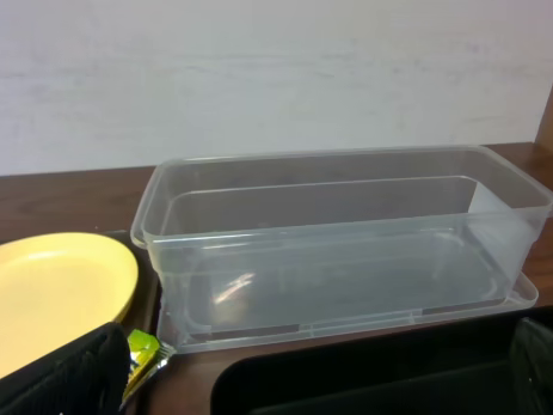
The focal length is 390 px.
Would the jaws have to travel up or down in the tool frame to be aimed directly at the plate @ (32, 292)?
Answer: down
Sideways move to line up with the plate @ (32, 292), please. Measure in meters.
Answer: left: 0.246
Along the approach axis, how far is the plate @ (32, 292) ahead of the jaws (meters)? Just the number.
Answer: 0.204
